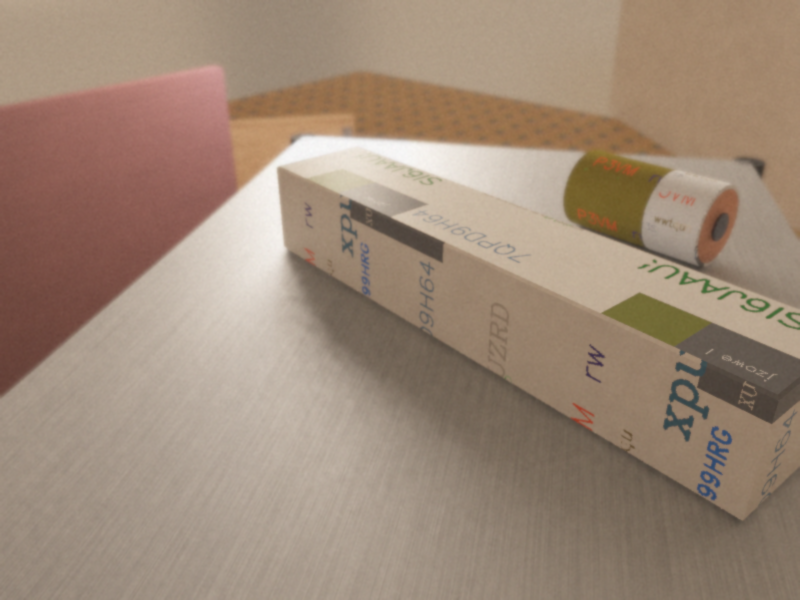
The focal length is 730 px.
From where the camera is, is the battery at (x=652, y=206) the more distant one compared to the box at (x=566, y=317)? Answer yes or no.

yes

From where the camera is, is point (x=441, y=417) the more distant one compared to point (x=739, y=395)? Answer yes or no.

yes

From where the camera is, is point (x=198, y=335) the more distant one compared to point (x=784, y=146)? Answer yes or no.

no

